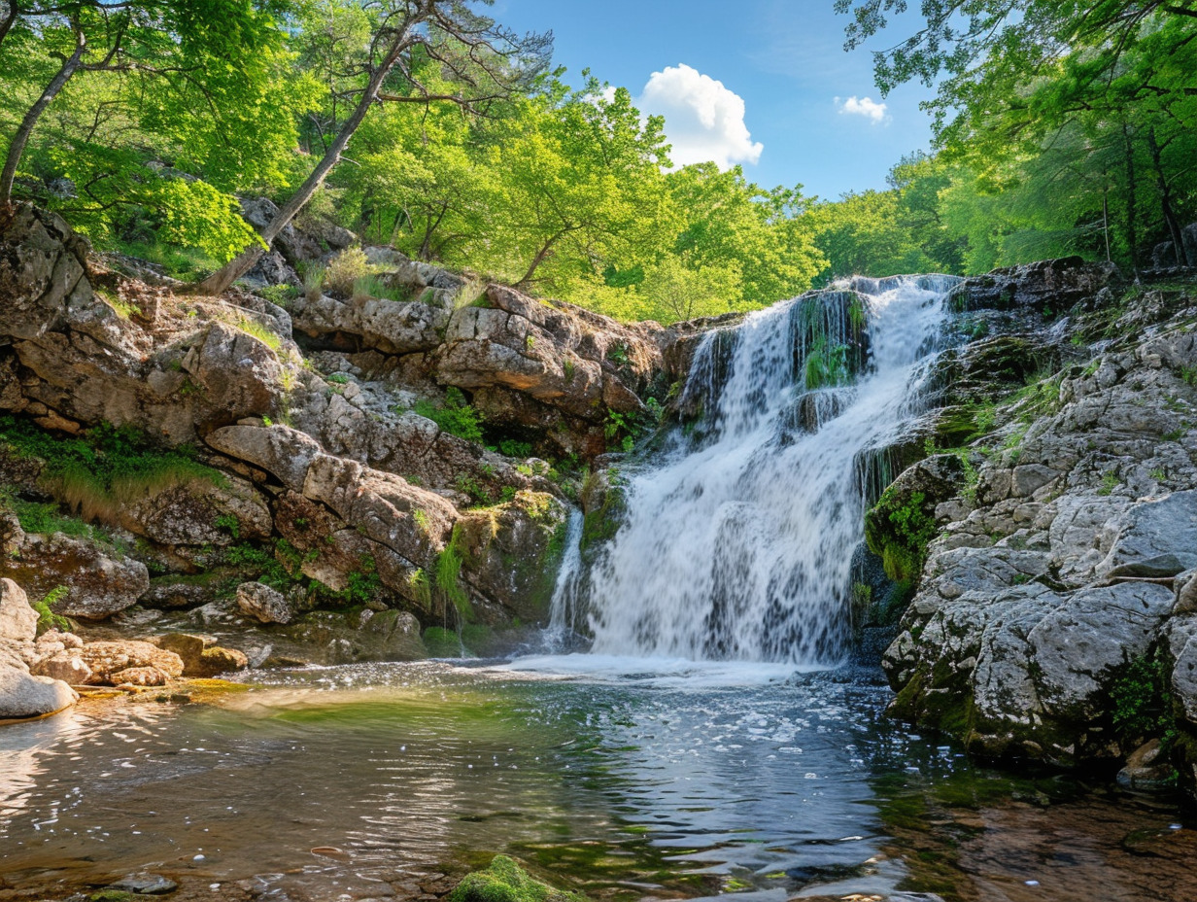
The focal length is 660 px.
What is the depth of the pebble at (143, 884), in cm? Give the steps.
Endpoints: (113, 882), (176, 888)
Physical span ≈ 24.3 cm
Span in the image = sqrt((176 - 113)^2 + (888 - 882)^2) = 63 px
Depth = focal length * physical span / span in the image = 660 * 24.3 / 63 = 254.6 cm
